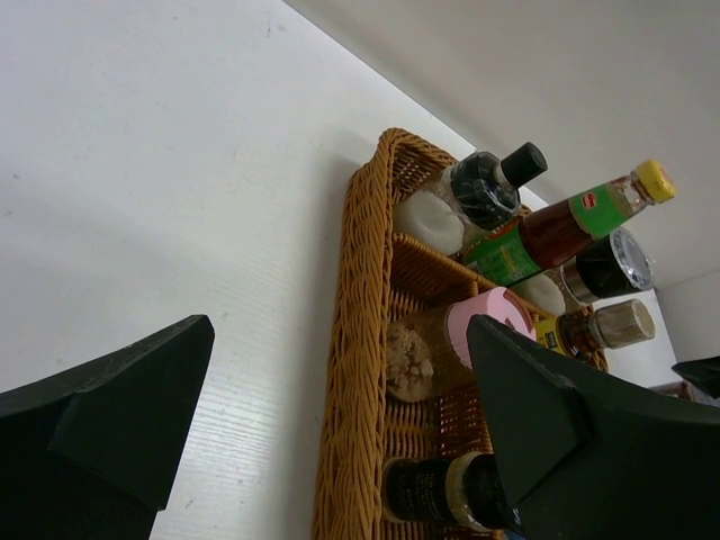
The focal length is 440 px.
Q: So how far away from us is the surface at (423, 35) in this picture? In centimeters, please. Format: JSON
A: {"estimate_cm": 52.2}
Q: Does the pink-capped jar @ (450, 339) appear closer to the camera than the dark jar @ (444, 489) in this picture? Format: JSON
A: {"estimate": false}
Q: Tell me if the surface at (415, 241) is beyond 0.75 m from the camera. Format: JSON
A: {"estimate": false}
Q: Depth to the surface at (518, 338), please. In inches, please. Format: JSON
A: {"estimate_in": 4.5}
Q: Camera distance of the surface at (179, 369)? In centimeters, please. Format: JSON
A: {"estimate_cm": 12.4}
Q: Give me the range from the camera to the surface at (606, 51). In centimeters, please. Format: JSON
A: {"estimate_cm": 50.7}
